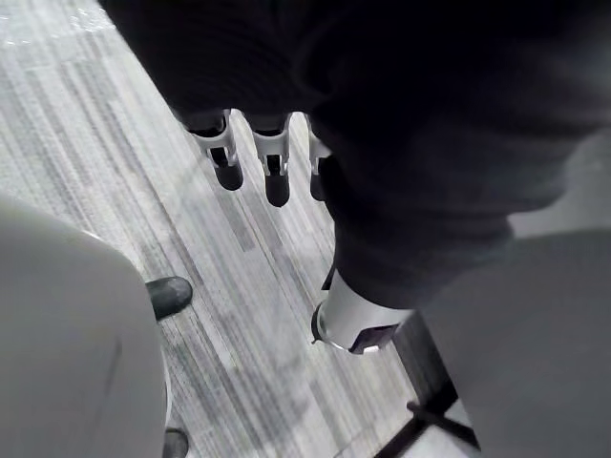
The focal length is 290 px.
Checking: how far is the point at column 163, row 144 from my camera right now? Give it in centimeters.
Maybe 57 centimeters.
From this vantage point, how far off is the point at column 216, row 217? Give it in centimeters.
About 59 centimeters from the camera.
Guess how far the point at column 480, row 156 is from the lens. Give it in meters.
0.05 meters from the camera.
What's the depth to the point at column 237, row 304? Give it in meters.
The depth is 0.59 meters.
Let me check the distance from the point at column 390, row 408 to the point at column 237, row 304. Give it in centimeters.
Estimated: 48 centimeters.
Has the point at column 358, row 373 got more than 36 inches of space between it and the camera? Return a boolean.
False
